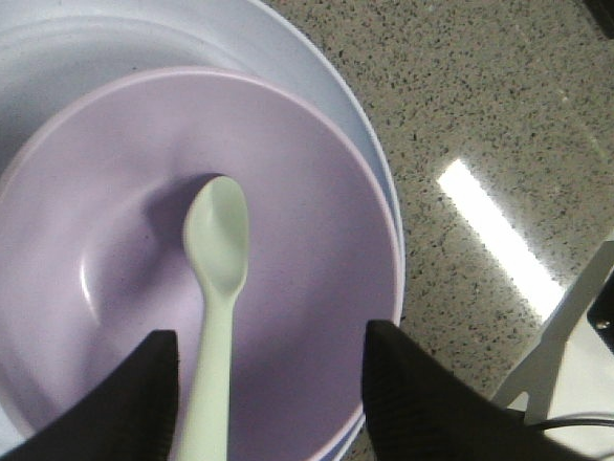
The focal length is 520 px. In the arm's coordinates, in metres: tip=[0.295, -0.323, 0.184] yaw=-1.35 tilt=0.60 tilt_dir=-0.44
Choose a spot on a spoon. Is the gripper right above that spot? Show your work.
Spoon: at (216, 220)
Spot straight below the gripper: (207, 329)
Error right in the image ≈ 0.013 m
Error up in the image ≈ 0.038 m
Image right, in the arm's axes = (cos(yaw), sin(yaw)) = (cos(-1.35), sin(-1.35)) = (0.219, -0.976)
Image up, in the arm's axes = (-sin(yaw), cos(yaw)) = (0.976, 0.219)
Move = error right · image right + error up · image up = 0.013 · (0.219, -0.976) + 0.038 · (0.976, 0.219) = (0.040, -0.004) m
Goal = tip + move = (0.295, -0.323) + (0.040, -0.004) = (0.335, -0.327) m
Length of the move = √(0.040² + (-0.004)²) = 0.040 m
Lined up (within 0.02 m)? 0.040 ≥ 0.02, so no
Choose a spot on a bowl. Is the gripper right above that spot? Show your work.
Bowl: at (82, 269)
Spot straight below the gripper: (207, 329)
Error right in the image ≈ -0.036 m
Error up in the image ≈ 0.018 m
Image right, in the arm's axes = (cos(yaw), sin(yaw)) = (cos(-1.35), sin(-1.35)) = (0.219, -0.976)
Image up, in the arm's axes = (-sin(yaw), cos(yaw)) = (0.976, 0.219)
Move = error right · image right + error up · image up = -0.036 · (0.219, -0.976) + 0.018 · (0.976, 0.219) = (0.010, 0.039) m
Goal = tip + move = (0.295, -0.323) + (0.010, 0.039) = (0.305, -0.284) m
Length of the move = √(0.010² + 0.039²) = 0.040 m
Lined up (within 0.02 m)? 0.040 ≥ 0.02, so no
